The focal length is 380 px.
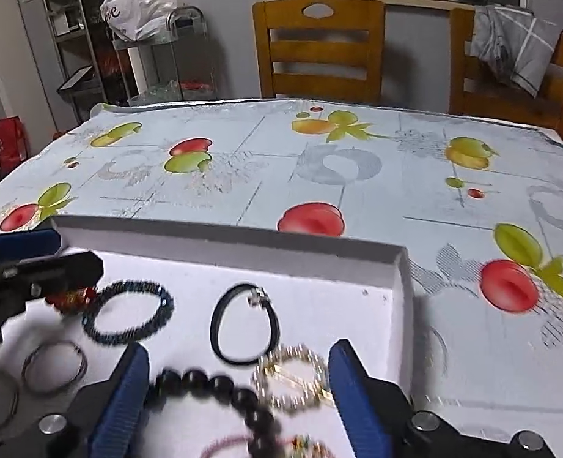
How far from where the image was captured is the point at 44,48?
1.985m

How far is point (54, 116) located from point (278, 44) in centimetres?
193.7

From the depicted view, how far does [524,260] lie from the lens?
26.1cm

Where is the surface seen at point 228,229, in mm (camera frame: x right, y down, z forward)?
(-35, 0, 252)

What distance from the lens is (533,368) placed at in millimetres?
186

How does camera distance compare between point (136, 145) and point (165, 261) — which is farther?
point (136, 145)

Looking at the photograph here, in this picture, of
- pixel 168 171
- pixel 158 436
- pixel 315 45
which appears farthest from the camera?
pixel 315 45

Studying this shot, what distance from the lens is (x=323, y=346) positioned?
0.695ft

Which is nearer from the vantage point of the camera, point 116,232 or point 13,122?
point 116,232

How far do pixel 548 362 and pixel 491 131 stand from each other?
0.360 meters

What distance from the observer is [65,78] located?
88.07 inches

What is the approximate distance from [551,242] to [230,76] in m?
1.291

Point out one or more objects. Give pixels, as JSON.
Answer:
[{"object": "blue beaded bracelet", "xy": [128, 311]}, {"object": "shallow white tray", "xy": [397, 285]}, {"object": "black bead bracelet", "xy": [202, 441]}]

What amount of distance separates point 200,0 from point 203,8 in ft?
0.116

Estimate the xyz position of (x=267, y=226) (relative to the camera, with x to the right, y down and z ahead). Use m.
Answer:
(-0.012, -0.002, 0.315)

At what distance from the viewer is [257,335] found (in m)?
0.222

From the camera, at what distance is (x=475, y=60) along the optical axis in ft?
2.925

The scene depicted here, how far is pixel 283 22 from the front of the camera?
3.507 feet
